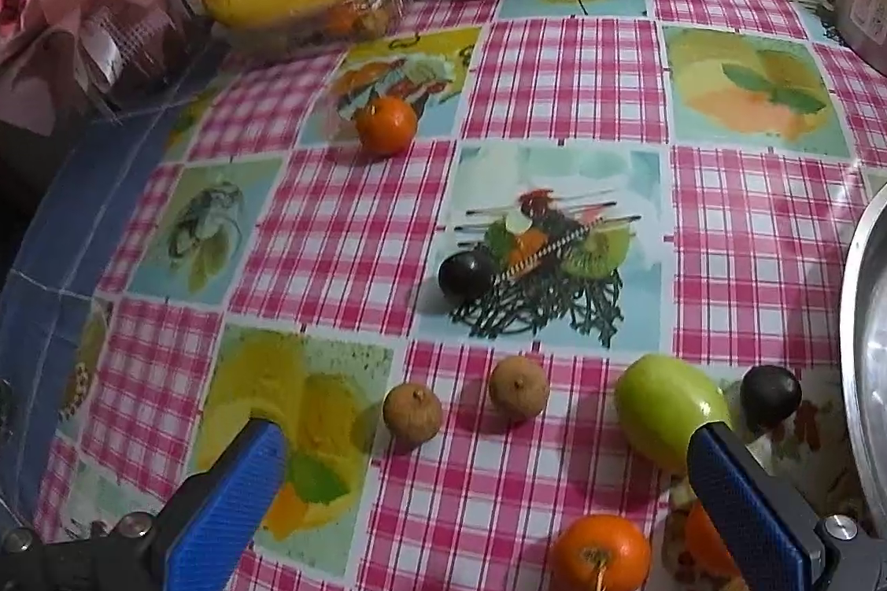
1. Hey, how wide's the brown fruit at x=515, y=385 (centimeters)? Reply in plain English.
Approximately 2.4 cm.
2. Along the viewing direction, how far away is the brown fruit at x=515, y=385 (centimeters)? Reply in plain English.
18.9 cm.
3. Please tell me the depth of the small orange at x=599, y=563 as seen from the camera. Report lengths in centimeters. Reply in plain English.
14.3 cm or so.
